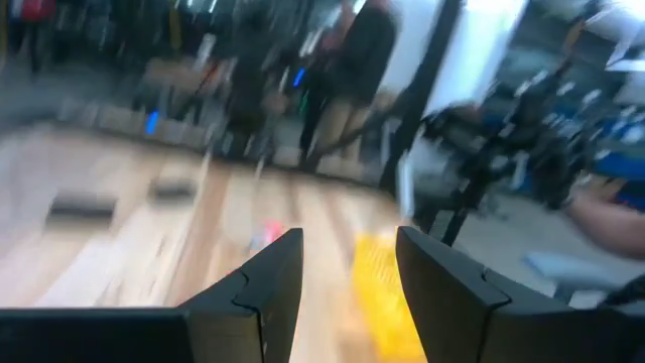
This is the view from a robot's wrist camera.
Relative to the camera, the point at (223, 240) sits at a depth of 43 centimetres.
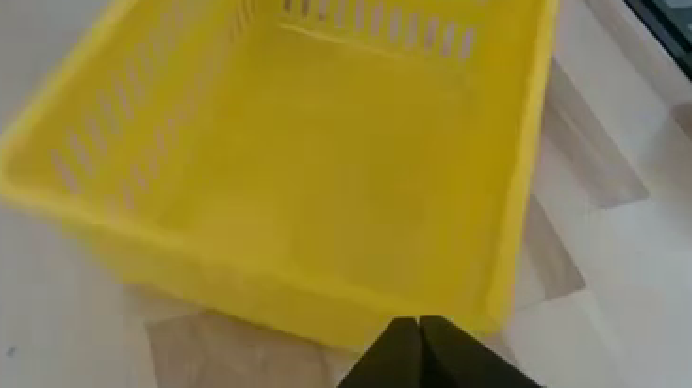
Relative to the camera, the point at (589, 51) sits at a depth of 27 centimetres.
